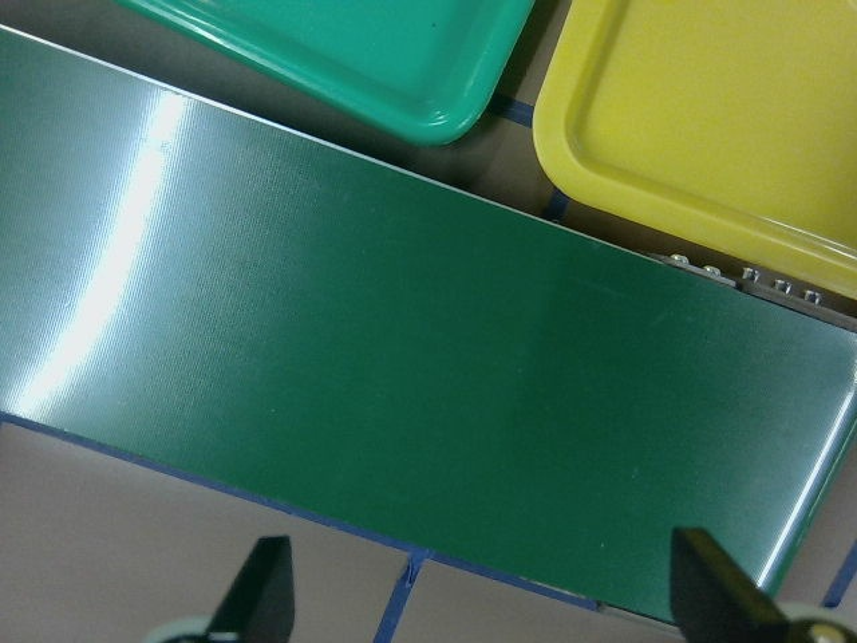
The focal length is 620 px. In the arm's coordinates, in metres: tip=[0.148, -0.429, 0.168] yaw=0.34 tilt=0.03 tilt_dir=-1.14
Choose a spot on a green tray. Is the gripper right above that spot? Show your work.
Green tray: pixel (415, 66)
Where the gripper would land: (459, 422)
Offset right in the picture ≈ -0.017 m
Offset up in the picture ≈ 0.160 m
Picture right, in the arm's axes = (cos(yaw), sin(yaw)) = (cos(0.34), sin(0.34)) = (0.943, 0.333)
Picture up, in the arm's axes = (-sin(yaw), cos(yaw)) = (-0.333, 0.943)
Move = offset right * picture right + offset up * picture up = -0.017 * (0.943, 0.333) + 0.160 * (-0.333, 0.943) = (-0.069, 0.145) m
Goal = tip + move = (0.148, -0.429) + (-0.069, 0.145) = (0.079, -0.284) m
Distance to move = sqrt((-0.069)^2 + 0.145^2) = 0.161 m
Lined up (within 0.02 m)? 0.161 >= 0.02, so no
